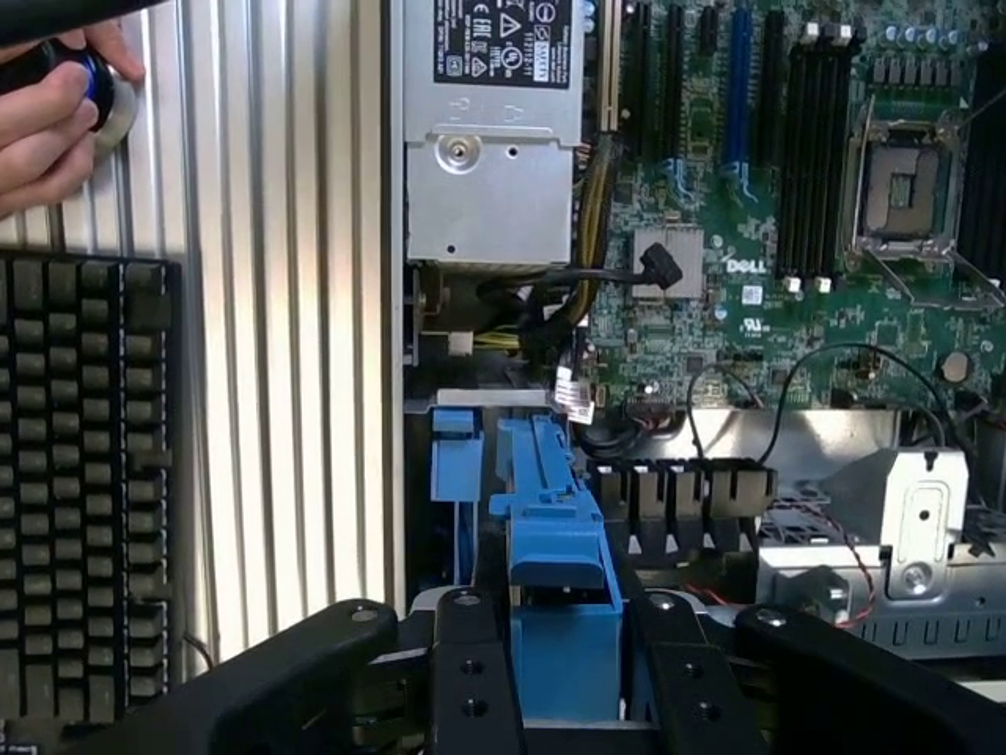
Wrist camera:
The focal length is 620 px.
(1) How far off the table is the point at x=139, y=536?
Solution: 37 mm
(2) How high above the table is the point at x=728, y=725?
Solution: 344 mm
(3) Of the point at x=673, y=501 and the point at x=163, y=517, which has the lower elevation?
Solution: the point at x=163, y=517
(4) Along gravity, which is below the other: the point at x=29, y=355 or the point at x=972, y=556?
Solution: the point at x=29, y=355
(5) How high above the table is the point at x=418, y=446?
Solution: 153 mm
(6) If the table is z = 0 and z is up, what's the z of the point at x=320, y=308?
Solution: 0 mm
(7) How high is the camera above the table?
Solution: 409 mm
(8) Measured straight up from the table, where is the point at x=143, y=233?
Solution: 0 mm
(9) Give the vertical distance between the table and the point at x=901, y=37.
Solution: 15 mm
